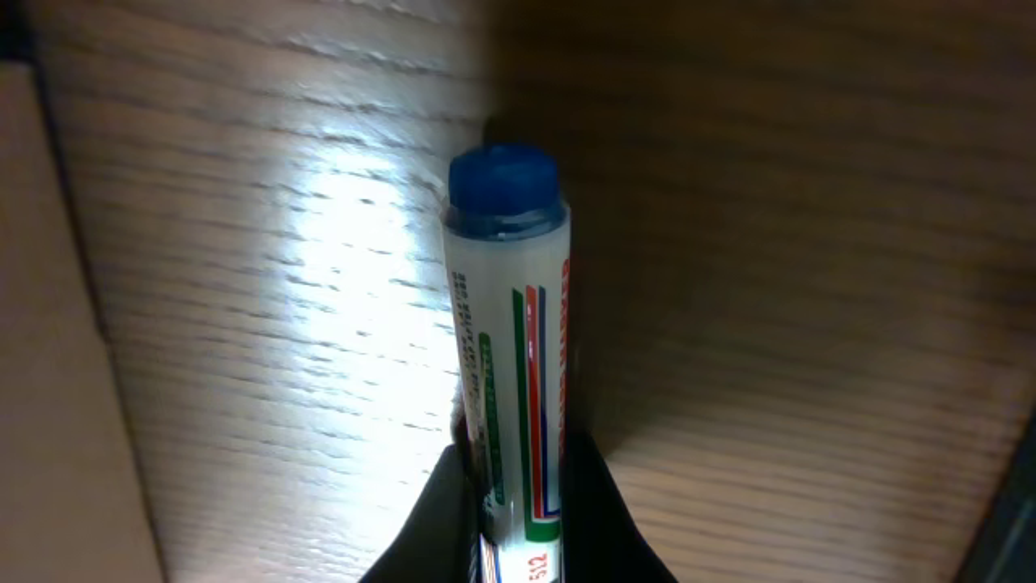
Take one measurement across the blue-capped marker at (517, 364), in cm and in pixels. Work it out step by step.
True size ≈ 1.3 cm
Edges: (460, 364), (565, 364)
Size in pixels = 565 − 460 = 105 px
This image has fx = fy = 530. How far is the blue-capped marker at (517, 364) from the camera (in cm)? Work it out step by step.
Depth = focal length × true size / size in pixels = 530 × 1.3 / 105 = 6.6 cm
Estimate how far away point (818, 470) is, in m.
0.10
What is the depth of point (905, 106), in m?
0.06
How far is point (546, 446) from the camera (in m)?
0.07
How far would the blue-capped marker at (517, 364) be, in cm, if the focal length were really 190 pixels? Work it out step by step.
Depth = focal length × true size / size in pixels = 190 × 1.3 / 105 = 2.4 cm
